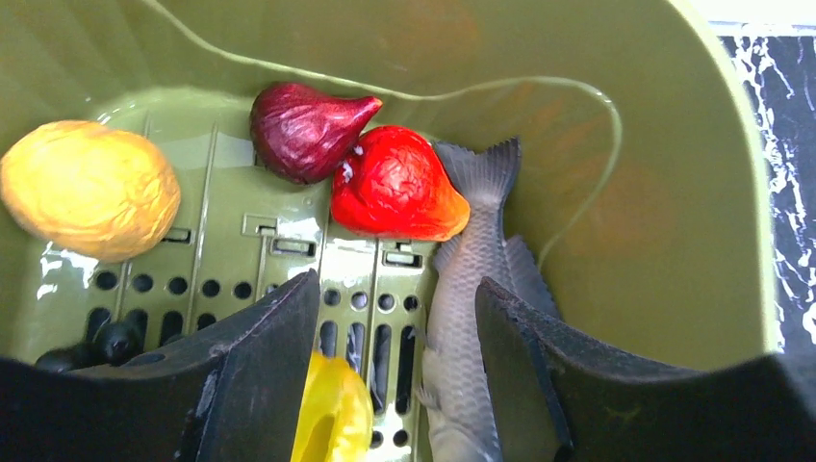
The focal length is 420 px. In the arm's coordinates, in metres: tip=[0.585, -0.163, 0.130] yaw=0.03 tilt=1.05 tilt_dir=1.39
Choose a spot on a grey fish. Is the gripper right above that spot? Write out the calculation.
Grey fish: pixel (477, 255)
Spot straight below the gripper: (342, 290)
Gap right in the image ≈ 0.067 m
Gap up in the image ≈ 0.019 m
Image right, in the arm's axes = (cos(yaw), sin(yaw)) = (cos(0.03), sin(0.03)) = (1.000, 0.030)
Image up, in the arm's axes = (-sin(yaw), cos(yaw)) = (-0.030, 1.000)
Move = gap right × image right + gap up × image up = 0.067 × (1.000, 0.030) + 0.019 × (-0.030, 1.000) = (0.066, 0.021) m
Target = tip + move = (0.585, -0.163) + (0.066, 0.021) = (0.651, -0.142) m
Length of the move = √(0.066² + 0.021²) = 0.069 m
Lined up (within 0.02 m)? 0.069 ≥ 0.02, so no
